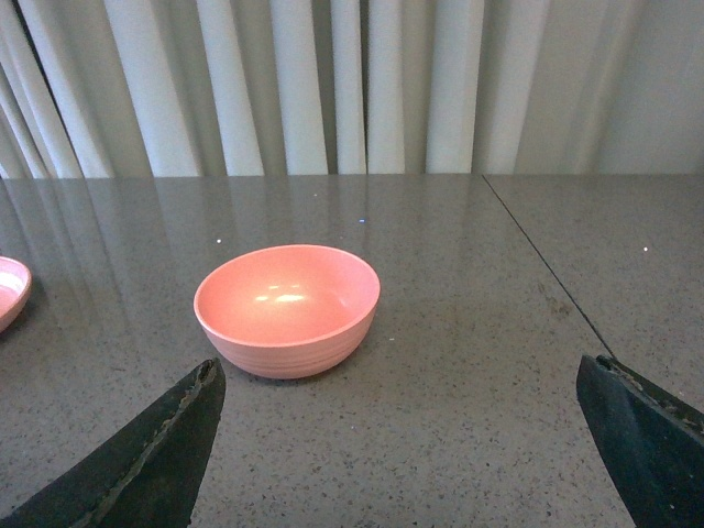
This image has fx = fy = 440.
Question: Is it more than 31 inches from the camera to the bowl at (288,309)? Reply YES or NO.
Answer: NO

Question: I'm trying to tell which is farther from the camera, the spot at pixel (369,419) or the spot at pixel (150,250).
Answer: the spot at pixel (150,250)

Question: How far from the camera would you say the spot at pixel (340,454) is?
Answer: ~10.4 inches

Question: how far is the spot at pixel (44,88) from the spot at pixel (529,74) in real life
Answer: ~28.9 inches

